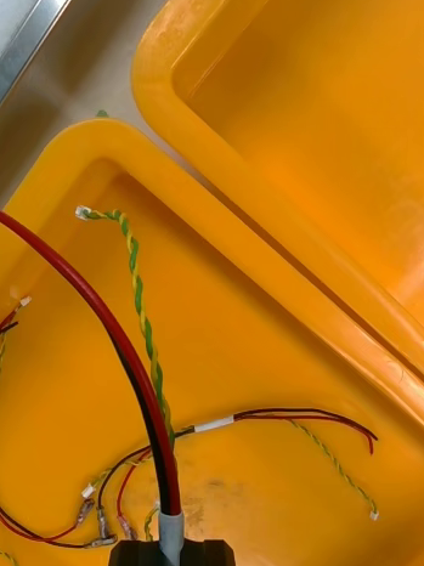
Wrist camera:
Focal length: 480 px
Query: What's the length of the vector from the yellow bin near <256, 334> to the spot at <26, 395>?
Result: I'd say 14.0 cm.
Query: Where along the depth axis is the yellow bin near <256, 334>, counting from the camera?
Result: 27.3 cm or so.
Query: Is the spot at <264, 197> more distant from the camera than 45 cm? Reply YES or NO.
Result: NO
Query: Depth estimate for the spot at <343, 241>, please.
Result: 26.4 cm, roughly.
